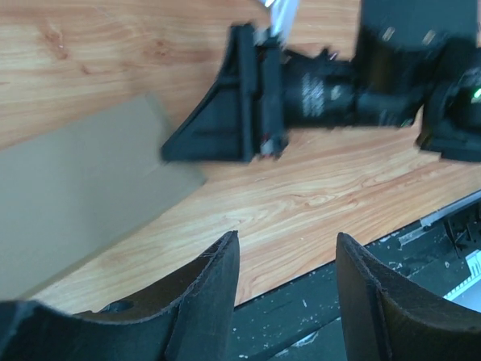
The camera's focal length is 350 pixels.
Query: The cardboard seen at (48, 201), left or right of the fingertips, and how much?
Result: left by 19.7 centimeters
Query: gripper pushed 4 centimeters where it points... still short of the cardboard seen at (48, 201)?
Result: yep
